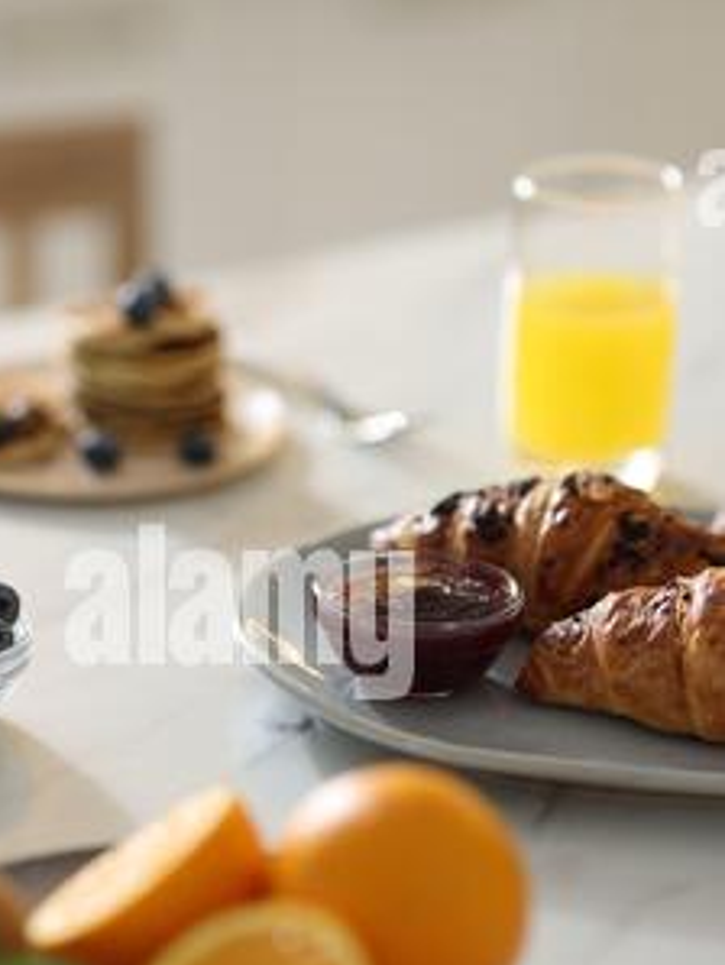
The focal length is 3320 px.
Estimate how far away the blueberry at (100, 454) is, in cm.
150.0
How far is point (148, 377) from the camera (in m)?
1.539
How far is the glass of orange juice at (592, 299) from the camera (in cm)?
155.1
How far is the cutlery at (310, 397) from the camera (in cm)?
158.1
